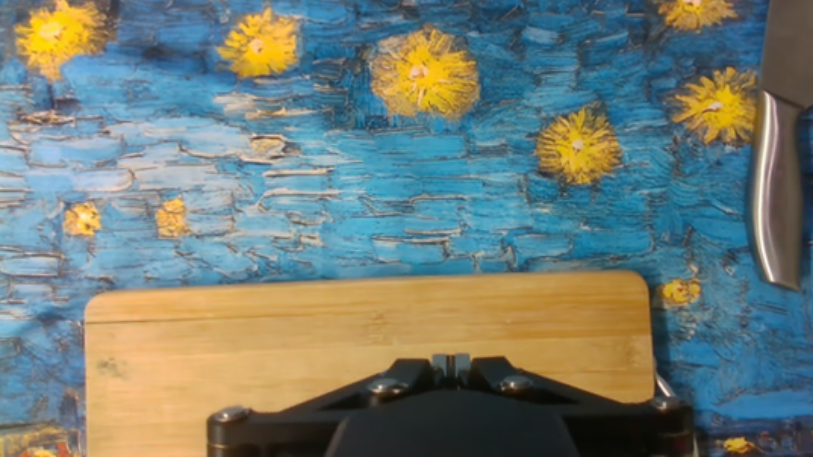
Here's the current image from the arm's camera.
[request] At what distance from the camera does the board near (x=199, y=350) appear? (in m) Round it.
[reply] 0.41 meters.
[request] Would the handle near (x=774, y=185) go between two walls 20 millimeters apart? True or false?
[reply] False.
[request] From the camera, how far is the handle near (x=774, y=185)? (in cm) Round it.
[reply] 42 centimeters.
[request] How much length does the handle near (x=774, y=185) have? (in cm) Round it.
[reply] 11 centimeters.
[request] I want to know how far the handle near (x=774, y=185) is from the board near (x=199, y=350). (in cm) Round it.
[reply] 36 centimeters.
